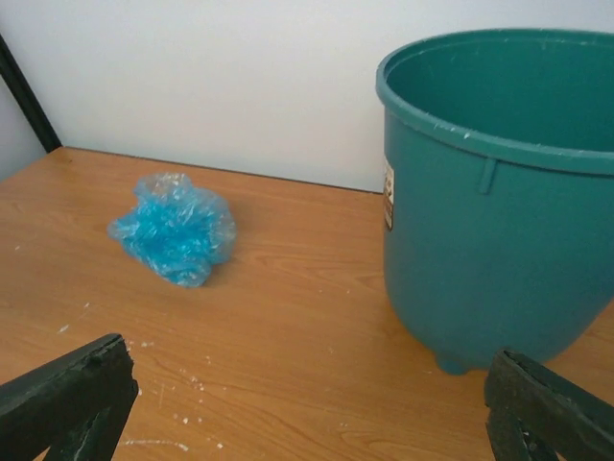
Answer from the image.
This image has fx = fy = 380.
- How far back from the lens is the spot at pixel [111, 157]?
- 80.0 centimetres
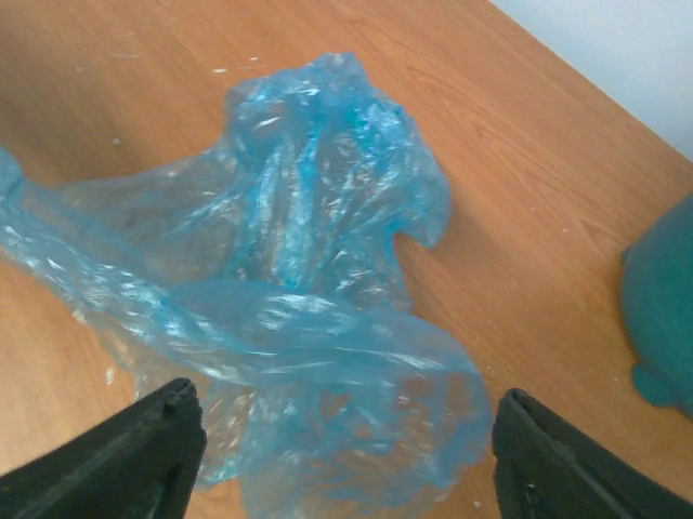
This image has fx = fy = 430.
- How far back from the lens is the spot at pixel [467, 455]?
- 27.1 centimetres
